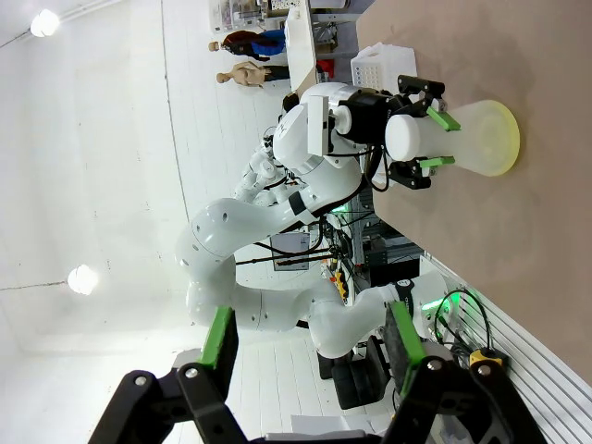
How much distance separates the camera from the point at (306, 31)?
It's about 154.2 centimeters away.
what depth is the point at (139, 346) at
That's 361.1 centimeters.
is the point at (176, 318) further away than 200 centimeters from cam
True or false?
true
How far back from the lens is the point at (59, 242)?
Somewhere near 390.0 centimeters.
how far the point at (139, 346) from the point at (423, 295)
Looks like 380.5 centimeters.
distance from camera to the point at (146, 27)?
326.5 centimeters.
